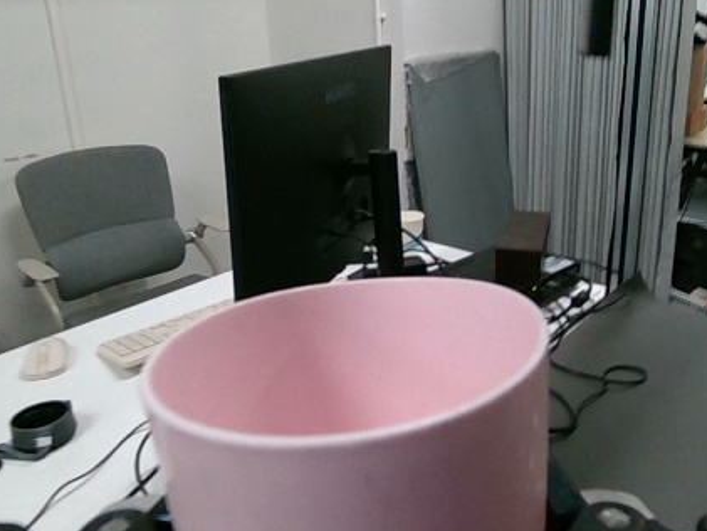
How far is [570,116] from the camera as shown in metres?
2.319

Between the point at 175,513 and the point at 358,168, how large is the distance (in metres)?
0.872

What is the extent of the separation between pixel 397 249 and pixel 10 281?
1.676m

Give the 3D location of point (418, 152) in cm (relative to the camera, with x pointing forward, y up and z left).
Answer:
(222.9, 39.3, -22.8)

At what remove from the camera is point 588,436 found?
806mm

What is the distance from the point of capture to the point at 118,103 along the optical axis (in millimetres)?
2271

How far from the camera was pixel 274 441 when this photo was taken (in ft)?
0.272

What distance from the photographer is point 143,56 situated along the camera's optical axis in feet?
7.506

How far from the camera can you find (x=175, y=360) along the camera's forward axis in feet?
0.383

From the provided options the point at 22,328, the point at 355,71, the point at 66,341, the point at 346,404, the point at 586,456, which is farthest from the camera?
the point at 22,328

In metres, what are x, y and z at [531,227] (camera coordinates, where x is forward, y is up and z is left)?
(1.211, 0.072, -0.339)

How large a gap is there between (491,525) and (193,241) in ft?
7.357

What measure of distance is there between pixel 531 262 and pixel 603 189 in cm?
138.2

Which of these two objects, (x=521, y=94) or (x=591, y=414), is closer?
(x=591, y=414)

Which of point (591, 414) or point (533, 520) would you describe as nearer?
point (533, 520)

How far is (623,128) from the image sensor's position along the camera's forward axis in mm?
1076

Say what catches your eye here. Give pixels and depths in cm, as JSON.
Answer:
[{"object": "cup", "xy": [346, 444], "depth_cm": 8.2}]

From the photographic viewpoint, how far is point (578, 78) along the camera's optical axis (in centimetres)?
225.0
